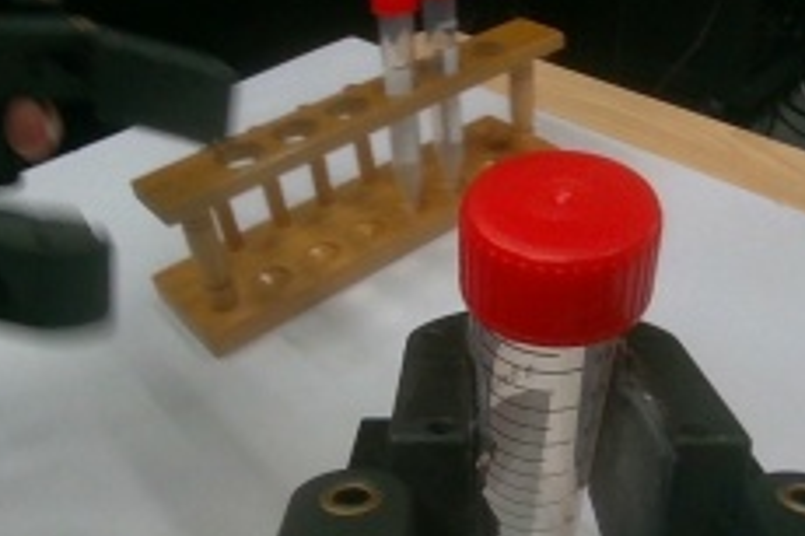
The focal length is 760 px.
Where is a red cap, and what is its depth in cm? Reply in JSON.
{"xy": [561, 215], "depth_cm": 6.3}
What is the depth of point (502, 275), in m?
0.063
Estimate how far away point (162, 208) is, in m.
0.316
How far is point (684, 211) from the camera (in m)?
0.432
